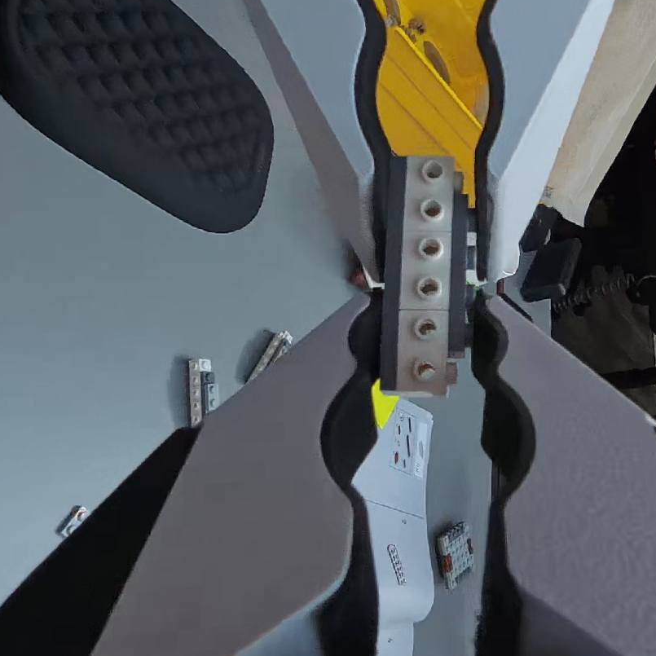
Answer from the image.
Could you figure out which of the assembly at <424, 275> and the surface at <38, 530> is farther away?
the surface at <38, 530>

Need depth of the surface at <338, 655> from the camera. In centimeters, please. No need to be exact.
7 cm

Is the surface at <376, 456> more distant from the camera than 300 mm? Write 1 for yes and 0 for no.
1

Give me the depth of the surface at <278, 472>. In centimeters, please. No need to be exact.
9 cm

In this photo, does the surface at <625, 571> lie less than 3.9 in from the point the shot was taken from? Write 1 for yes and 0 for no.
1

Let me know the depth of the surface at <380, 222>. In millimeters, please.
132 mm

